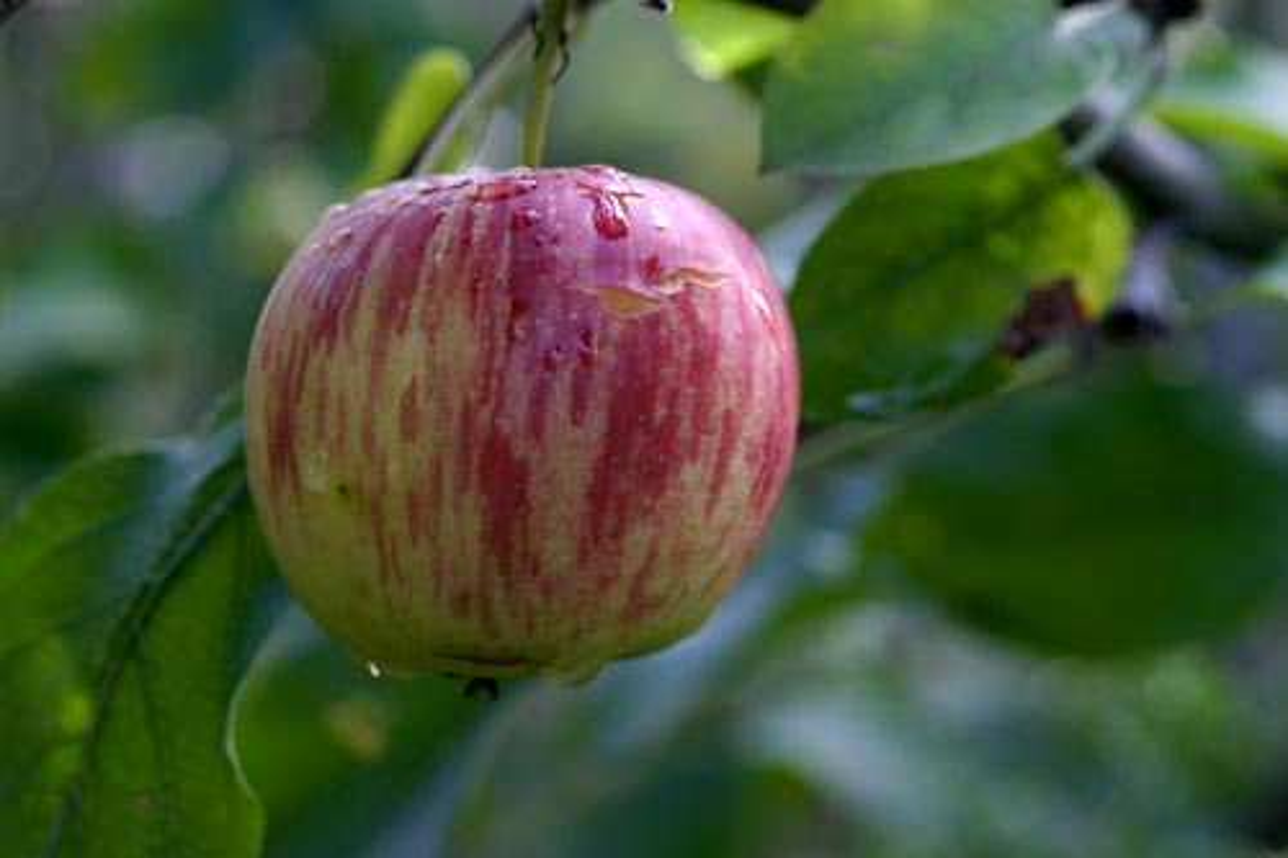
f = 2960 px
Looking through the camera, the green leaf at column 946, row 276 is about 0.463 metres away.
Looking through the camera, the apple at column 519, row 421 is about 0.367 metres away.
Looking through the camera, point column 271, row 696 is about 0.588 metres away.
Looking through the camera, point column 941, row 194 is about 0.460 metres away.
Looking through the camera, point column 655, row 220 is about 0.381 metres away.
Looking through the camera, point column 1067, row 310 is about 0.464 metres away.
